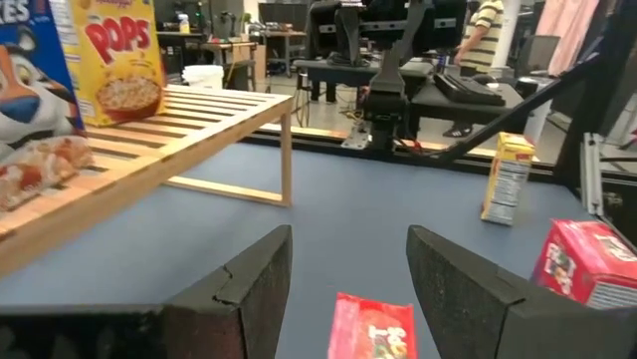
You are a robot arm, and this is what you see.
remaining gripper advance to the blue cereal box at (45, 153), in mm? 67
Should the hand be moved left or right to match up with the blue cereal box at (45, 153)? left
